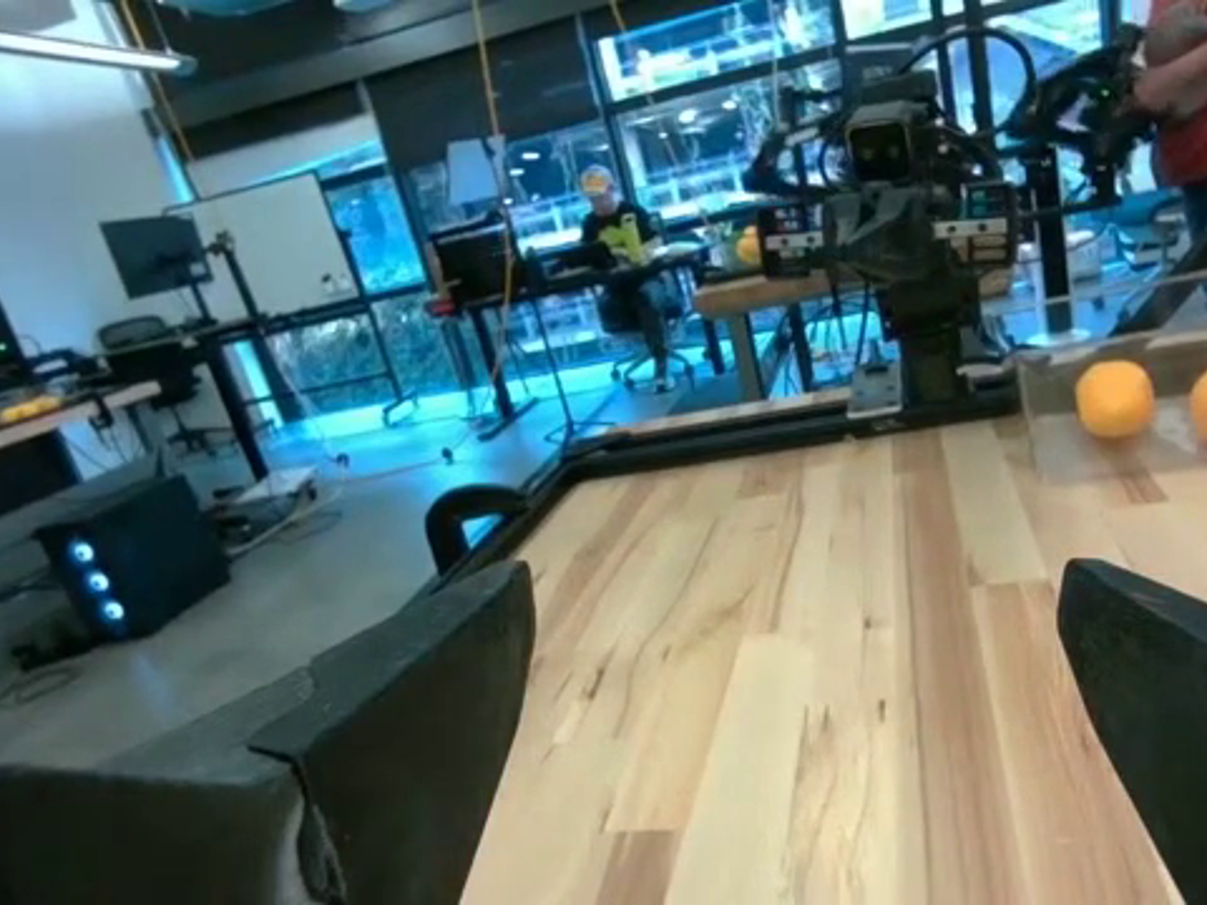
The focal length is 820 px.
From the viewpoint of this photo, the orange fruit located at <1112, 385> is five hundred forty-nine millimetres away.
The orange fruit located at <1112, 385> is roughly forty-nine millimetres across.
